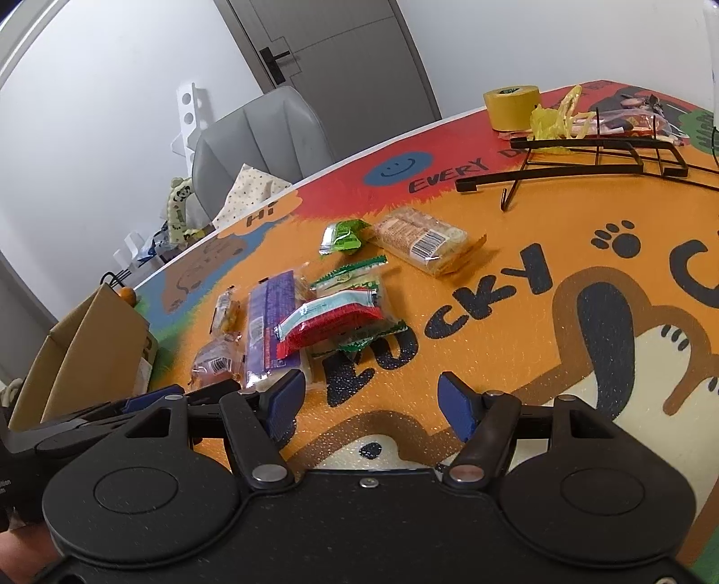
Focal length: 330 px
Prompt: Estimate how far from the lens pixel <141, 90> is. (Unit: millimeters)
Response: 1302 mm

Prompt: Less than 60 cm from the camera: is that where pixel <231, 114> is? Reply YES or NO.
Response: NO

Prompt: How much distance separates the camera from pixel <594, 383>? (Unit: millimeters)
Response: 141 mm

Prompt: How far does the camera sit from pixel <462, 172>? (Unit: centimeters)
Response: 34.3 cm

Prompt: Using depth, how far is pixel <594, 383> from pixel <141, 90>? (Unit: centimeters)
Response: 219.3 cm

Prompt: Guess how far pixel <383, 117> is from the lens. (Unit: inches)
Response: 68.8 in

